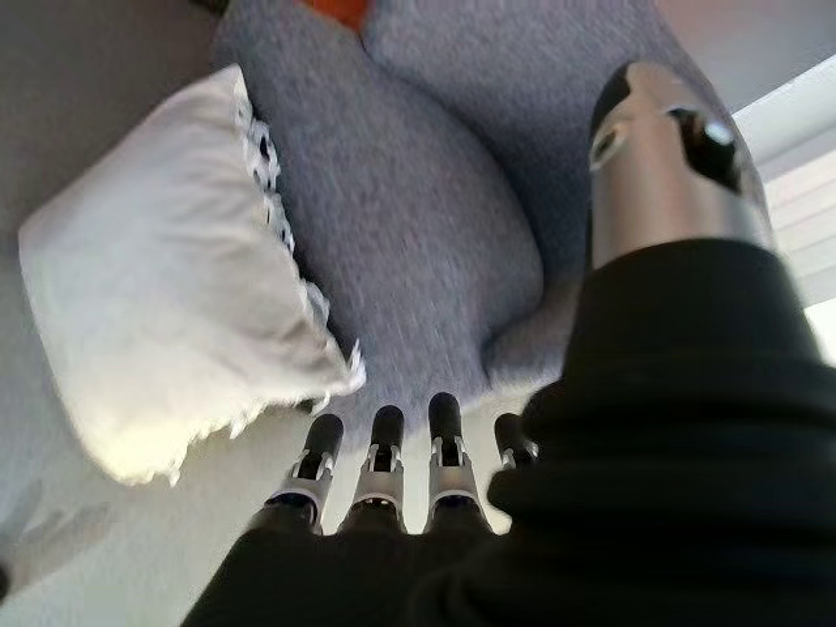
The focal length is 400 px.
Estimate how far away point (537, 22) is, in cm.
65.7
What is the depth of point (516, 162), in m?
0.837
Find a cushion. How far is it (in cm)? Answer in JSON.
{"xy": [178, 320], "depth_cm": 37.5}
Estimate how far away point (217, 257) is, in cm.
38.5
